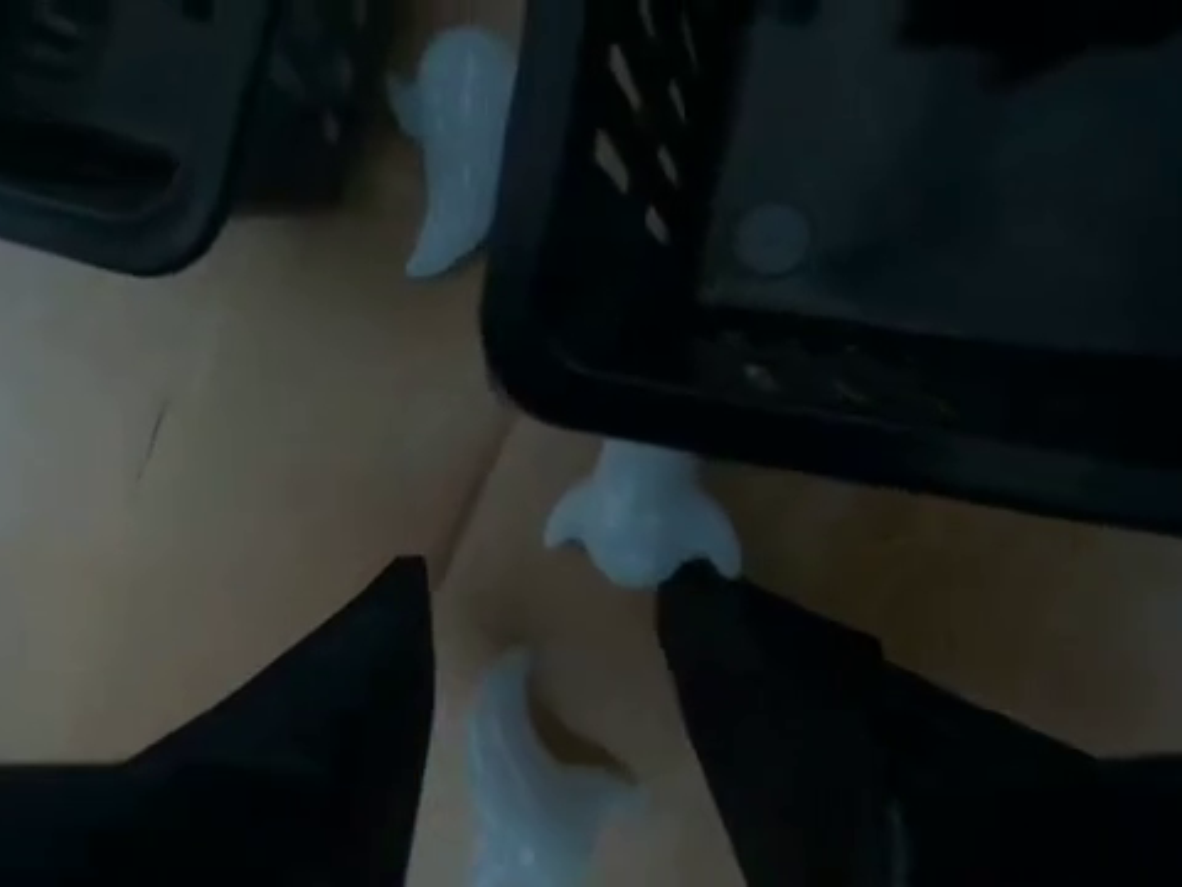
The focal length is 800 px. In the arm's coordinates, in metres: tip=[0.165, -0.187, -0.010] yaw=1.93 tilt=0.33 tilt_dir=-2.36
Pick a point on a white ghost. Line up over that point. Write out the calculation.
White ghost: pixel (545, 801)
Spot straight below the gripper: (567, 588)
Offset right in the image: about -0.003 m
Offset up in the image: about -0.031 m
Image right, in the arm's axes = (cos(yaw), sin(yaw)) = (cos(1.93), sin(1.93)) = (-0.352, 0.936)
Image up, in the arm's axes = (-sin(yaw), cos(yaw)) = (-0.936, -0.352)
Move = offset right * image right + offset up * image up = -0.003 * (-0.352, 0.936) + (-0.031) * (-0.936, -0.352) = (0.030, 0.008) m
New position = tip + move = (0.165, -0.187) + (0.030, 0.008) = (0.195, -0.179) m
Distance to move = sqrt(0.030^2 + 0.008^2) = 0.031 m
Lined up to begin with (within 0.02 m)? 0.031 >= 0.02, so no
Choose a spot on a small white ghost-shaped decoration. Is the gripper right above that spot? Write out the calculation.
Small white ghost-shaped decoration: pixel (639, 513)
Spot straight below the gripper: (567, 588)
Offset right in the image: about 0.010 m
Offset up in the image: about 0.011 m
Image right, in the arm's axes = (cos(yaw), sin(yaw)) = (cos(1.93), sin(1.93)) = (-0.352, 0.936)
Image up, in the arm's axes = (-sin(yaw), cos(yaw)) = (-0.936, -0.352)
Move = offset right * image right + offset up * image up = 0.010 * (-0.352, 0.936) + 0.011 * (-0.936, -0.352) = (-0.014, 0.005) m
New position = tip + move = (0.165, -0.187) + (-0.014, 0.005) = (0.151, -0.182) m
Distance to move = sqrt((-0.014)^2 + 0.005^2) = 0.015 m
Lined up (within 0.02 m)? 0.015 < 0.02, so yes
